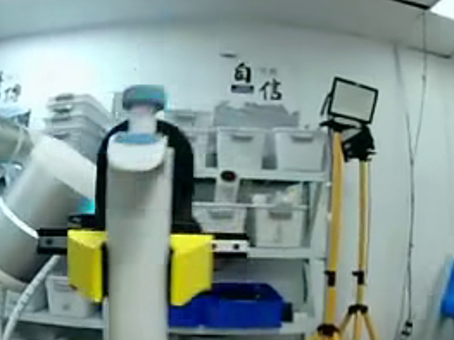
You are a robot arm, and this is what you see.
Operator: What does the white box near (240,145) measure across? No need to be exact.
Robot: Approx. 25 cm
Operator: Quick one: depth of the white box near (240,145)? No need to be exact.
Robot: Approx. 195 cm
